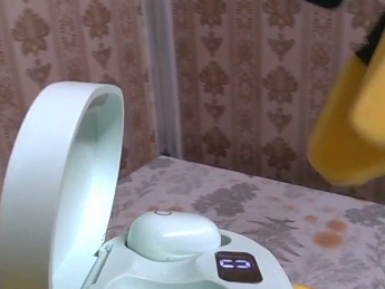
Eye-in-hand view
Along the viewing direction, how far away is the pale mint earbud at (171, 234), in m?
I'd say 0.091 meters.
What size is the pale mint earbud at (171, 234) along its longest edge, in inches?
Roughly 0.8 inches at its longest.
